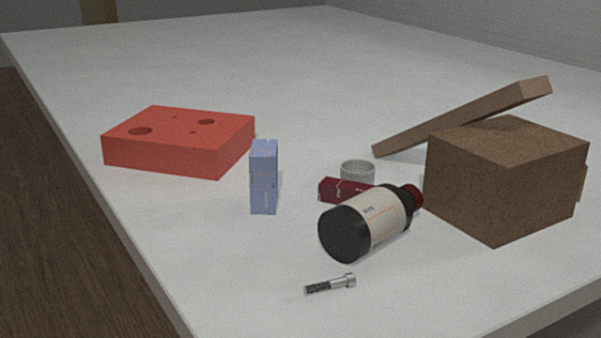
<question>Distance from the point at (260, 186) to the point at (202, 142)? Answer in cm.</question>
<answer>13.0</answer>
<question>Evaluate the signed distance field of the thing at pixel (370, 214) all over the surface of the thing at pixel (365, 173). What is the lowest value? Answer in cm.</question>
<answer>6.3</answer>
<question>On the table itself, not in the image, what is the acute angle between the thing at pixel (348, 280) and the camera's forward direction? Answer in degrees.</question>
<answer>68</answer>
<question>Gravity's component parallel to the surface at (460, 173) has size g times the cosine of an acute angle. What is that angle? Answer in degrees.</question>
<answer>0</answer>
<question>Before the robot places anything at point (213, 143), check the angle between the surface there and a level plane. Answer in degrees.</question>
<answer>0</answer>
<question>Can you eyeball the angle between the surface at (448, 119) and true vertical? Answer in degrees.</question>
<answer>0</answer>
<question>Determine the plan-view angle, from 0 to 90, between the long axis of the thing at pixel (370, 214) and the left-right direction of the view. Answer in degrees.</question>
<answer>45</answer>
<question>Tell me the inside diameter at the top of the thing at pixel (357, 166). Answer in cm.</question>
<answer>3.9</answer>
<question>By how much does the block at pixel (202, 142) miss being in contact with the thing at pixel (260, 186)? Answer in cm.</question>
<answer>5.6</answer>
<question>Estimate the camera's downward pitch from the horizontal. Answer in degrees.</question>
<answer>25</answer>
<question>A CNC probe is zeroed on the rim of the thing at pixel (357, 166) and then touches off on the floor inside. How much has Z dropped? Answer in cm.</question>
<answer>1.7</answer>
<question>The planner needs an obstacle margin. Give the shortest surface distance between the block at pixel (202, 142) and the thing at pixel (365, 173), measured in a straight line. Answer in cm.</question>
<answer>13.9</answer>
